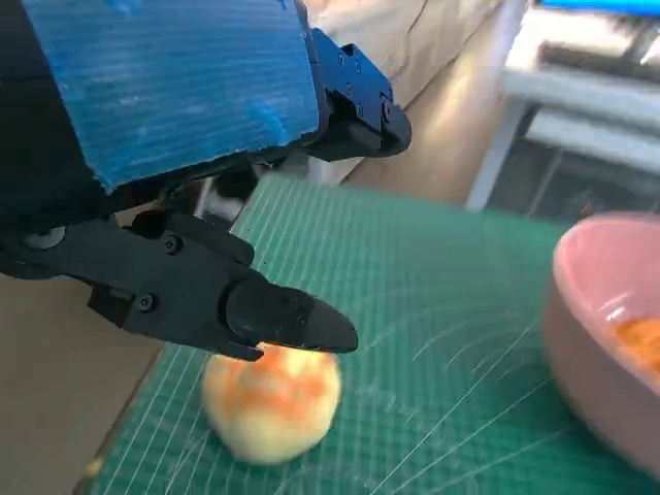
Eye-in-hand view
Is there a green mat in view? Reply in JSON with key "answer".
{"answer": "yes"}
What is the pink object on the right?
A bowl
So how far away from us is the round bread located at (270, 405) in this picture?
20.2 cm
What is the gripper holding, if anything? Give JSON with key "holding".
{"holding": null}
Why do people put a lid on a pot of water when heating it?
A lid traps heat and steam, so the water boils faster.
